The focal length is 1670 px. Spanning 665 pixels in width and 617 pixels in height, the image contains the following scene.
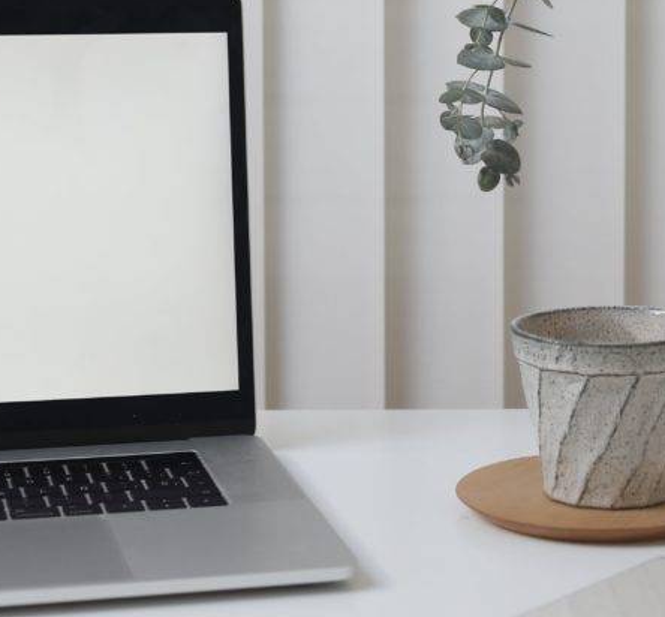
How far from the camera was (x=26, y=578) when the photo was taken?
0.73 meters

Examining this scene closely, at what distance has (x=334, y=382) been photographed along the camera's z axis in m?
1.42

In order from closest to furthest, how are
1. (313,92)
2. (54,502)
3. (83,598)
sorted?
1. (83,598)
2. (54,502)
3. (313,92)

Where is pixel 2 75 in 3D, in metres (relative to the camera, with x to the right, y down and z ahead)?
(-0.19, -0.14, 0.98)

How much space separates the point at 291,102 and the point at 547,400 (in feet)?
1.97

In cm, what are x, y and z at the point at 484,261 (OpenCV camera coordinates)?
(13, -4, 140)

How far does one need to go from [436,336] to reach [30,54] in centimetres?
54

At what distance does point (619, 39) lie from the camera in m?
1.36

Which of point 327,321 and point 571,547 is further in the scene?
point 327,321

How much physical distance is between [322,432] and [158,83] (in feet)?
0.80

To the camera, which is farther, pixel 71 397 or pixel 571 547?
pixel 71 397

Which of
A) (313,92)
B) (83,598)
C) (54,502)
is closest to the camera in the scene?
(83,598)

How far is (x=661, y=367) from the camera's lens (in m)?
0.81

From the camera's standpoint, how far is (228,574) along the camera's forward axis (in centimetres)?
74

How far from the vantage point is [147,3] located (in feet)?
3.24

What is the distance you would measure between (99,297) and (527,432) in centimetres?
28

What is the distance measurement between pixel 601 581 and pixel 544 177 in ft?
2.33

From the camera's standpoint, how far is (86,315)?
99 centimetres

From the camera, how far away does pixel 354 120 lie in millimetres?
1378

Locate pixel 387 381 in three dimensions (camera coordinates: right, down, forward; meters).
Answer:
(0.05, 0.06, 1.44)

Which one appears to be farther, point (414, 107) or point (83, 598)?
point (414, 107)

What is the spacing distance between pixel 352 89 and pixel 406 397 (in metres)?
0.27

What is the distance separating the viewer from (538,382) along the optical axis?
2.75 ft
